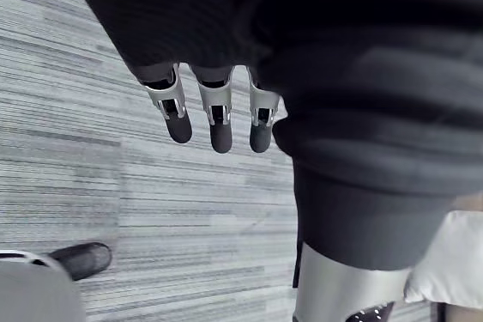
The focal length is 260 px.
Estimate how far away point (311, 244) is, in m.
0.075
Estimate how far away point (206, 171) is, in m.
0.643
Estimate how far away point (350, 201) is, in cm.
6.2
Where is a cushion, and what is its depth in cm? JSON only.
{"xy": [474, 266], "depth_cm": 101.0}
